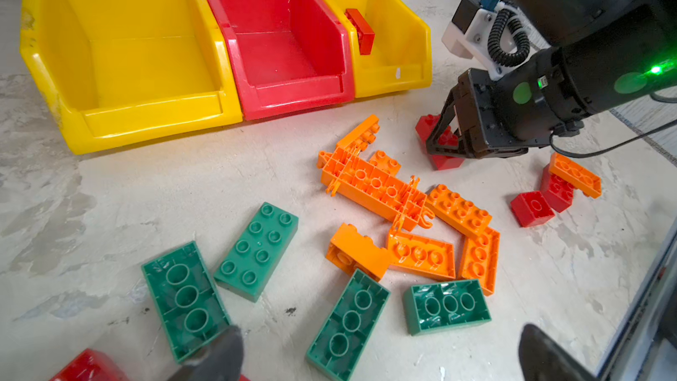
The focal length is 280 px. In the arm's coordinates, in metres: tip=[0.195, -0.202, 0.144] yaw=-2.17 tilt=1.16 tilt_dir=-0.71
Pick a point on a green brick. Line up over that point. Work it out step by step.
Green brick: pixel (338, 345)
Going straight down, the gripper lands at: (329, 378)
Offset right in the picture ≈ 0.005 m
Offset up in the picture ≈ 0.018 m
Picture right, in the arm's axes = (cos(yaw), sin(yaw)) = (cos(-2.17), sin(-2.17)) = (-0.564, -0.826)
Picture up, in the arm's axes = (-sin(yaw), cos(yaw)) = (0.826, -0.564)
Move = offset right * picture right + offset up * picture up = 0.005 * (-0.564, -0.826) + 0.018 * (0.826, -0.564) = (0.012, -0.014) m
New position = tip + move = (0.195, -0.202) + (0.012, -0.014) = (0.207, -0.216) m
Length of the move = sqrt(0.012^2 + (-0.014)^2) = 0.018 m
Lined up before the move (within 0.02 m)? 0.018 < 0.02, so yes
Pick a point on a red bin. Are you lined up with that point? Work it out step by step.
Red bin: pixel (285, 34)
Going straight down, the gripper lands at: (329, 378)
Offset right in the picture ≈ -0.101 m
Offset up in the picture ≈ 0.375 m
Picture right, in the arm's axes = (cos(yaw), sin(yaw)) = (cos(-2.17), sin(-2.17)) = (-0.564, -0.826)
Picture up, in the arm's axes = (-sin(yaw), cos(yaw)) = (0.826, -0.564)
Move = offset right * picture right + offset up * picture up = -0.101 * (-0.564, -0.826) + 0.375 * (0.826, -0.564) = (0.367, -0.128) m
New position = tip + move = (0.195, -0.202) + (0.367, -0.128) = (0.562, -0.330) m
Length of the move = sqrt(0.367^2 + (-0.128)^2) = 0.389 m
Lined up (within 0.02 m)? 0.389 >= 0.02, so no
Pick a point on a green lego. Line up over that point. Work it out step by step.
Green lego: pixel (195, 319)
Going straight down, the gripper lands at: (329, 378)
Offset right in the picture ≈ -0.087 m
Offset up in the picture ≈ 0.026 m
Picture right, in the arm's axes = (cos(yaw), sin(yaw)) = (cos(-2.17), sin(-2.17)) = (-0.564, -0.826)
Picture up, in the arm's axes = (-sin(yaw), cos(yaw)) = (0.826, -0.564)
Move = offset right * picture right + offset up * picture up = -0.087 * (-0.564, -0.826) + 0.026 * (0.826, -0.564) = (0.071, 0.057) m
New position = tip + move = (0.195, -0.202) + (0.071, 0.057) = (0.266, -0.145) m
Length of the move = sqrt(0.071^2 + 0.057^2) = 0.091 m
Lined up before the move (within 0.02 m)? 0.091 >= 0.02, so no
